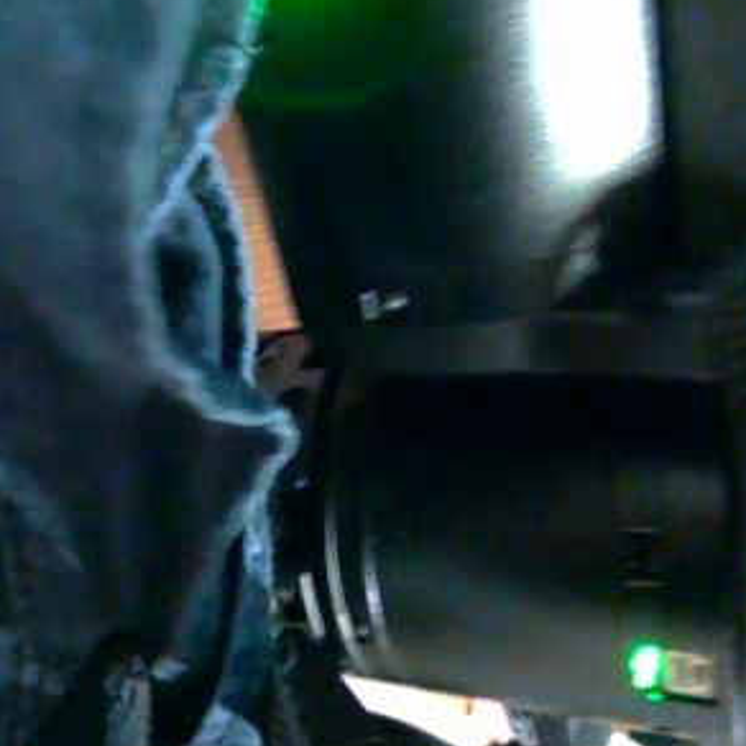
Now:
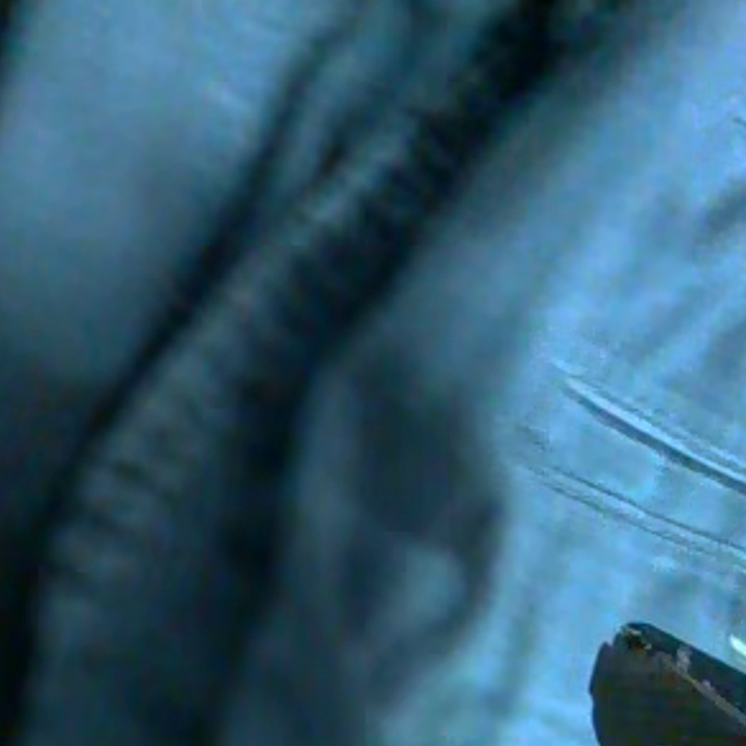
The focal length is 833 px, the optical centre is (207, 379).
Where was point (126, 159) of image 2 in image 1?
out of view
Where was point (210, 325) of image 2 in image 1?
out of view
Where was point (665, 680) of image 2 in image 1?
on the gripper
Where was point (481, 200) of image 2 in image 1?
out of view
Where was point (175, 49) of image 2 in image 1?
out of view
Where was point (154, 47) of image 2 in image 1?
out of view
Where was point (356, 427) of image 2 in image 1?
out of view
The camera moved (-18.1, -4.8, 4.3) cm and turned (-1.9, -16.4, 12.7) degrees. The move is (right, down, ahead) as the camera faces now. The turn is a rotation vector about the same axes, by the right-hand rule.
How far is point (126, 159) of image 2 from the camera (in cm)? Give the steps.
In image 1: out of view, so can't triangulate
Estimated depth ≈ 12.2 cm
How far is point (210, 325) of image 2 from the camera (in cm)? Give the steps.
In image 1: out of view, so can't triangulate
Estimated depth ≈ 12.2 cm
